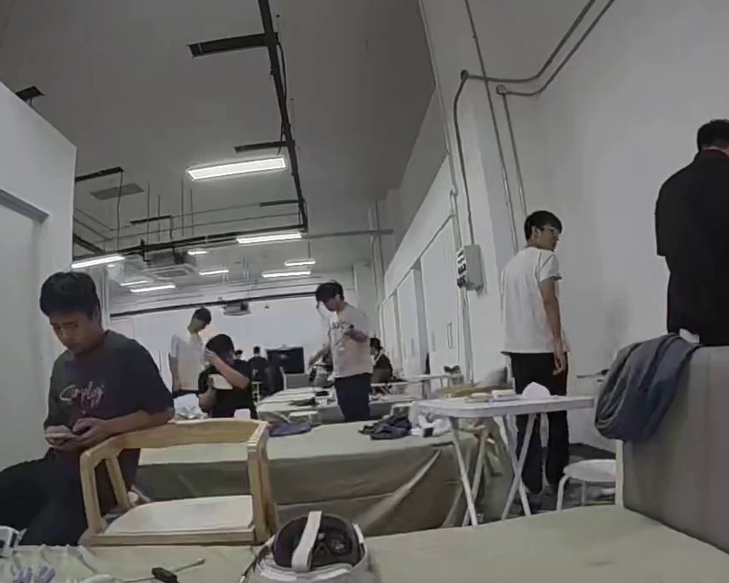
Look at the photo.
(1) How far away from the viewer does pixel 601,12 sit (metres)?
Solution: 2.823
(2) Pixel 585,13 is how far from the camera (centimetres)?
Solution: 300.0
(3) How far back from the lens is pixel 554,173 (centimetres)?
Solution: 388.0
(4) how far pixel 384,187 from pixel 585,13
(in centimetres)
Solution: 526.4
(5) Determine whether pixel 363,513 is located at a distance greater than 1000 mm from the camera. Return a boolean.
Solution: True
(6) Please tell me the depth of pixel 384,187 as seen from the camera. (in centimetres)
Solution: 810.0
